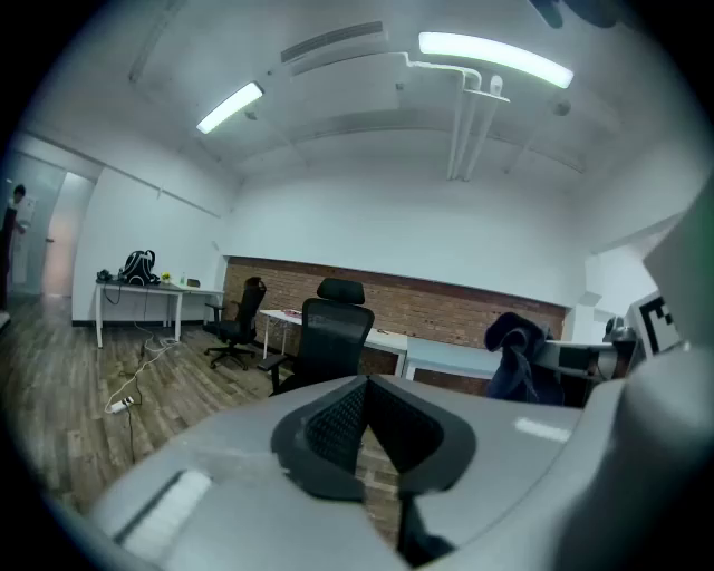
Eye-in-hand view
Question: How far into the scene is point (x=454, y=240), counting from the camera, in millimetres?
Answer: 1645

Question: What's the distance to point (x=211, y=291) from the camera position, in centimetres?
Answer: 215.4

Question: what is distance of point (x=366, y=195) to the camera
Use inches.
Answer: 75.0

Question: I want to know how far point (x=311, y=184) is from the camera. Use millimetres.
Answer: 2115

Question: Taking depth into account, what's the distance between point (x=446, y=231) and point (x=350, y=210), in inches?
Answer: 45.6

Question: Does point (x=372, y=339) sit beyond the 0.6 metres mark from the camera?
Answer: Yep.

